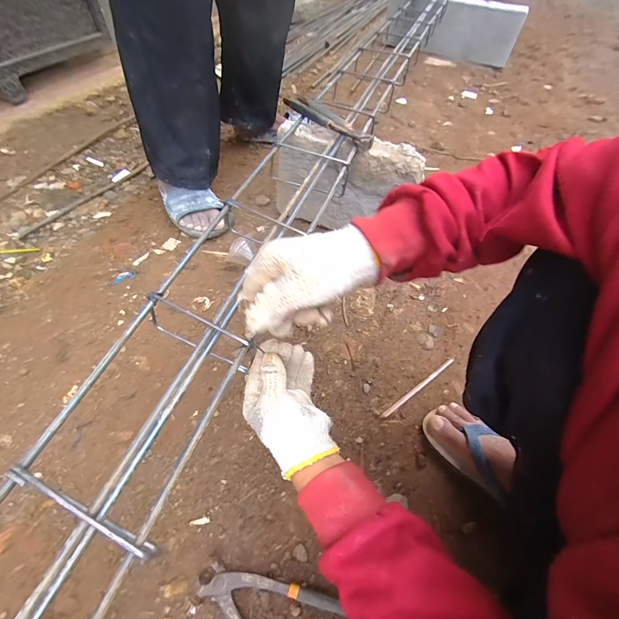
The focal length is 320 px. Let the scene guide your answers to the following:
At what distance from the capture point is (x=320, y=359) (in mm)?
559

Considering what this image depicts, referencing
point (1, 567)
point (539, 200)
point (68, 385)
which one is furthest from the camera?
point (68, 385)

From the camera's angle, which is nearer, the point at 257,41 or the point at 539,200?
the point at 539,200

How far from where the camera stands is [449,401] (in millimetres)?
536

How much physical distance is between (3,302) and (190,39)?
545mm

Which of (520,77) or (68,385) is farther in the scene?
(520,77)

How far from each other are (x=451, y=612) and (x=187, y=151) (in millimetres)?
736

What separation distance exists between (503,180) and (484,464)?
14.89 inches

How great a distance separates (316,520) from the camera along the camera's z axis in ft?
0.930

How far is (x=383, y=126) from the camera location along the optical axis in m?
1.080

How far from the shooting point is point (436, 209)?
25.4cm

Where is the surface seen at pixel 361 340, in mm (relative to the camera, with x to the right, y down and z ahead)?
(96, 56, 591)

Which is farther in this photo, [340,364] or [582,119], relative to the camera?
[582,119]

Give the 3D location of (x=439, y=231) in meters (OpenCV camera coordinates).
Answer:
(0.103, -0.062, 0.254)

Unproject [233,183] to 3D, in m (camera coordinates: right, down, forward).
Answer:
(-0.195, -0.326, 0.829)

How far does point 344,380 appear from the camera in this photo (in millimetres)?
543

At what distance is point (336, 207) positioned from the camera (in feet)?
2.316

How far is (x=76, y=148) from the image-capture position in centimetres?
87.4

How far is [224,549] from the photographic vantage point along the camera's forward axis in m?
0.394

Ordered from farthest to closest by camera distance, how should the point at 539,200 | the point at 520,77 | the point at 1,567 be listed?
1. the point at 520,77
2. the point at 1,567
3. the point at 539,200

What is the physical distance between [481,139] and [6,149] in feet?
4.540

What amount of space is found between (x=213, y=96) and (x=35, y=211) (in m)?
0.496

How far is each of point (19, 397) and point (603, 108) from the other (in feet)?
6.186
